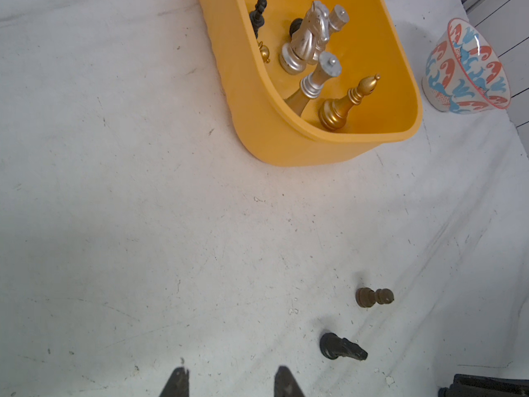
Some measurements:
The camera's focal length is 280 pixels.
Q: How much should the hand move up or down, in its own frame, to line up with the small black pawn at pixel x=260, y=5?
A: Up: 136 mm
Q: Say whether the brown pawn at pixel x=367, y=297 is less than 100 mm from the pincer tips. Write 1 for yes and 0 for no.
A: 0
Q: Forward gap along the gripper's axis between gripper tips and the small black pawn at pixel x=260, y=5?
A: Around 234 mm
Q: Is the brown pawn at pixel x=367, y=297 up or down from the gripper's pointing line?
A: Down
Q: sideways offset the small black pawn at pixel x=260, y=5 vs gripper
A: Right: 30 mm
